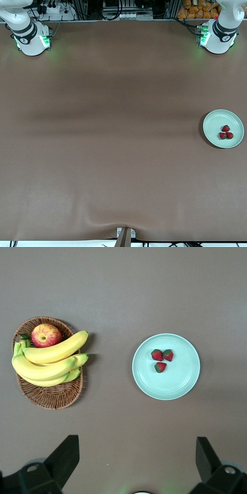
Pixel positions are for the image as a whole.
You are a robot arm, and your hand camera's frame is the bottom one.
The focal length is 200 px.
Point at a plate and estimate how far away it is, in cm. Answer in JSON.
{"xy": [182, 378], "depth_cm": 61.1}
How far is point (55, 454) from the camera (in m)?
0.120
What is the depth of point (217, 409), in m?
0.633
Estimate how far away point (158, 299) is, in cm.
57.6
